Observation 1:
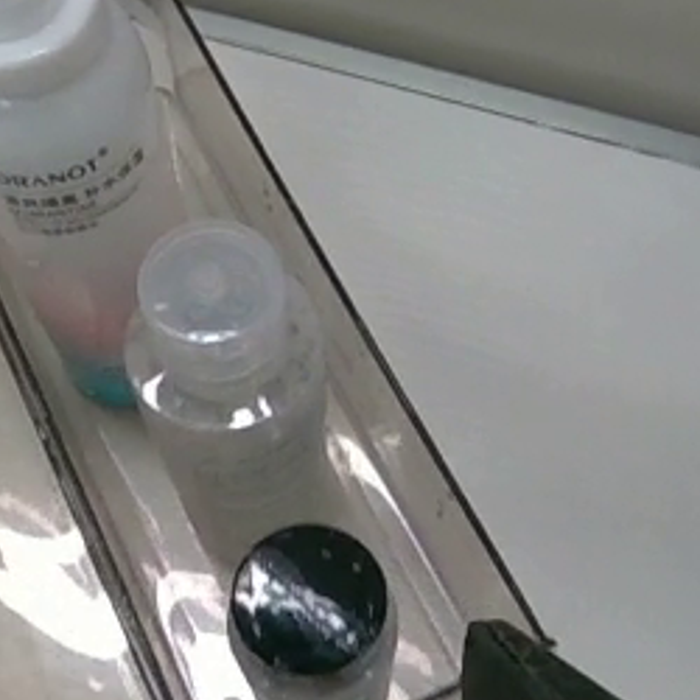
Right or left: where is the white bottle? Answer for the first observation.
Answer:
Left
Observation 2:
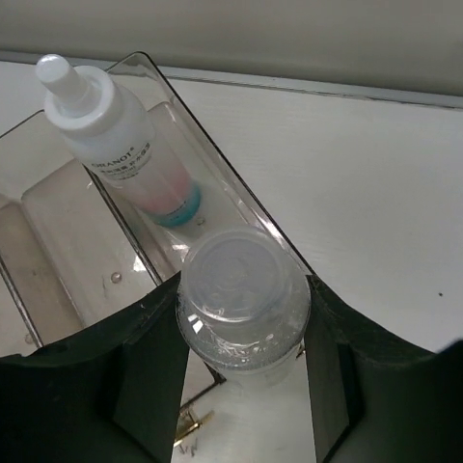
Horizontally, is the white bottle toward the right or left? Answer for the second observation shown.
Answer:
Left
